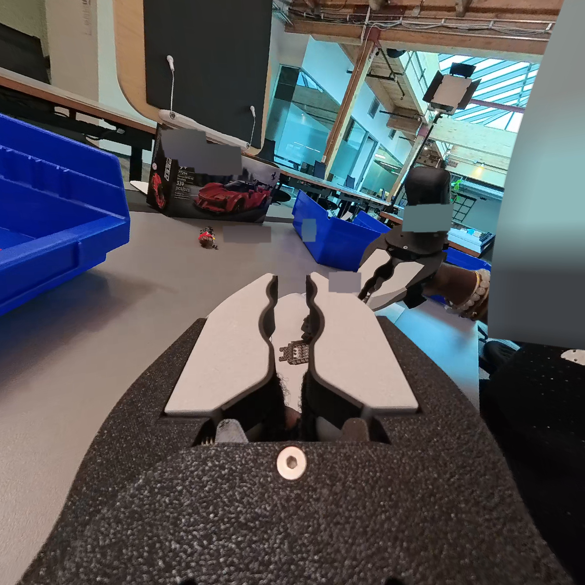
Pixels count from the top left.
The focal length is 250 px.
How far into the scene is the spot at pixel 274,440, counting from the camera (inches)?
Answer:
6.5 in
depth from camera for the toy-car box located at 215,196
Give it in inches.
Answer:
19.8 in
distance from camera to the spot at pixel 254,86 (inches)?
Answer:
23.1 in
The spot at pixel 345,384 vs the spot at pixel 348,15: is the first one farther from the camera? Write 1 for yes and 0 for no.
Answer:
0
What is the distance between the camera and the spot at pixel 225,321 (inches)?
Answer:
3.7 in
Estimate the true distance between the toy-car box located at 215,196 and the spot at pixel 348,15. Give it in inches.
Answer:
221.8 in
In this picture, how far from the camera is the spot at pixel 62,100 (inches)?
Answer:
45.1 in
